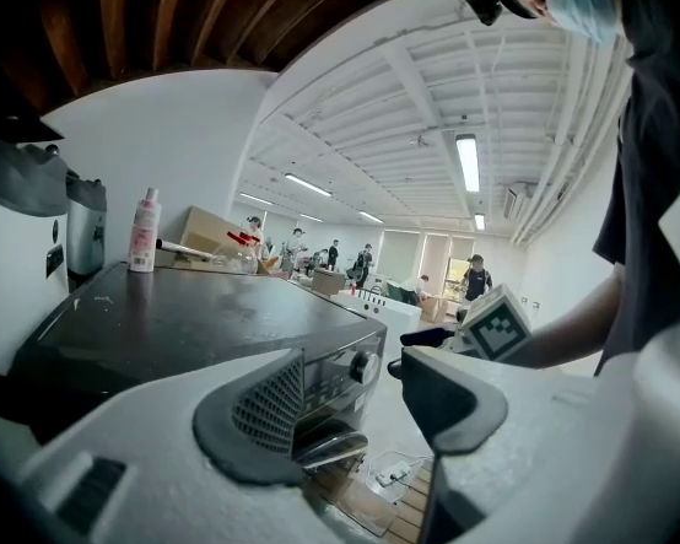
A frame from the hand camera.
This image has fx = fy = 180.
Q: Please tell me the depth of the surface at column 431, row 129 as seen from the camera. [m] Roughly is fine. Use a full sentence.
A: The distance from the camera to the surface at column 431, row 129 is 1.5 m.
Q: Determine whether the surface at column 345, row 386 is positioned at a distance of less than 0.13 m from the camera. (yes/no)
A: no
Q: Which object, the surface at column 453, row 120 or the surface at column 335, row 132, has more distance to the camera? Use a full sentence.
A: Between the surface at column 453, row 120 and the surface at column 335, row 132, the more distant from the lens is the surface at column 335, row 132.
